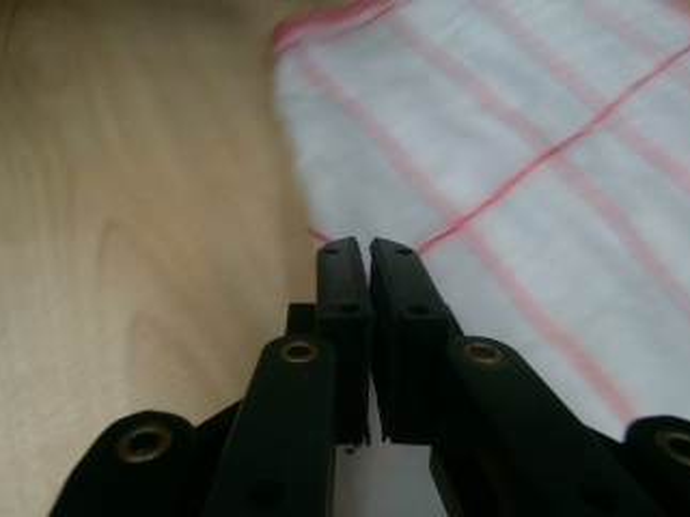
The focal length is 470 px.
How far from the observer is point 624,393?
137 mm

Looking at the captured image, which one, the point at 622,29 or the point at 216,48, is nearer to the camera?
the point at 216,48

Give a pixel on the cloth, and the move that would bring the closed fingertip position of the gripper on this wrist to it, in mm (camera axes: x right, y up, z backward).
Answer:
[559,141], offset (77, 50, -64)

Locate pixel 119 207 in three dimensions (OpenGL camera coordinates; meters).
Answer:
(-0.065, 0.015, -0.131)

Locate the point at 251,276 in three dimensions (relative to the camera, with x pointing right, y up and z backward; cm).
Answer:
(-2.6, -0.5, -13.0)

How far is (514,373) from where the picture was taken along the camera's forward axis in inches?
2.59

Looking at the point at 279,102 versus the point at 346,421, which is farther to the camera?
the point at 279,102

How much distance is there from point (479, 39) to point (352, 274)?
15.2 cm

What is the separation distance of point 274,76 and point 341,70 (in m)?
0.025

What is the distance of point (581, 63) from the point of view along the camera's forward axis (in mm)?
200

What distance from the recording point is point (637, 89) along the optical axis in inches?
7.84

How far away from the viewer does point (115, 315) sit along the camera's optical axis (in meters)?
0.118

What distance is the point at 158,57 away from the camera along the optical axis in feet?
0.518

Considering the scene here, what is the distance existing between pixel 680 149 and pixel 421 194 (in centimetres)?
11.2

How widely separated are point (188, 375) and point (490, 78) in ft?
0.507

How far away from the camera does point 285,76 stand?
0.165 metres

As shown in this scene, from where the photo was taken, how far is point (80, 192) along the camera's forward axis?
0.427 feet

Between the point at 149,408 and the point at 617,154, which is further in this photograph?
the point at 617,154
